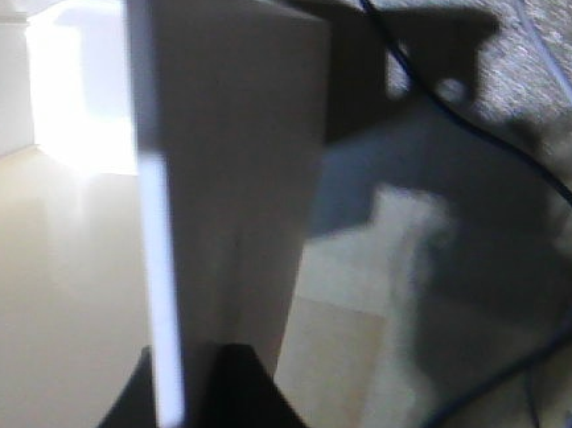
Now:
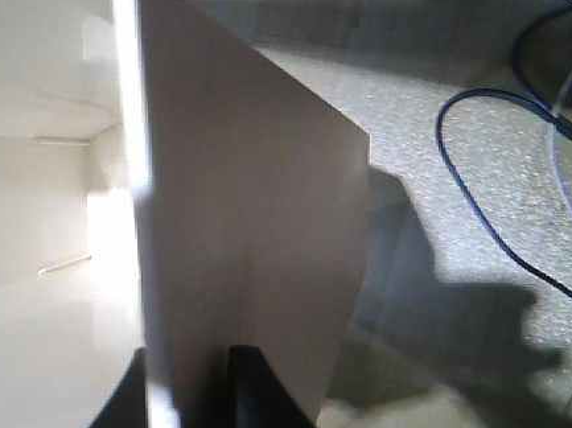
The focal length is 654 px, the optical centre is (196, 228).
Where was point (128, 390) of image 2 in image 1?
on the gripper
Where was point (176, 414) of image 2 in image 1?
moved
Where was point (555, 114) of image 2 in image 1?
out of view
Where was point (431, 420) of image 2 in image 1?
[341, 343]
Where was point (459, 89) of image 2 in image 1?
out of view
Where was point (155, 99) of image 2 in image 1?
moved
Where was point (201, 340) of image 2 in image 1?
moved
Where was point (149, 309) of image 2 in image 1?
moved
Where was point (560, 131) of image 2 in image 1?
out of view
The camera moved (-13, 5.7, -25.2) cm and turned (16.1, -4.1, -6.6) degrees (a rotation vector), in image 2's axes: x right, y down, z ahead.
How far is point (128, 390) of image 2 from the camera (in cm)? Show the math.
Same point in image 1: it moves with the camera, so can't triangulate
Estimated depth ~ 9.8 cm
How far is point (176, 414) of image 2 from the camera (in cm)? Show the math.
Same point in image 1: it moved, so can't triangulate
Estimated depth ~ 9.9 cm
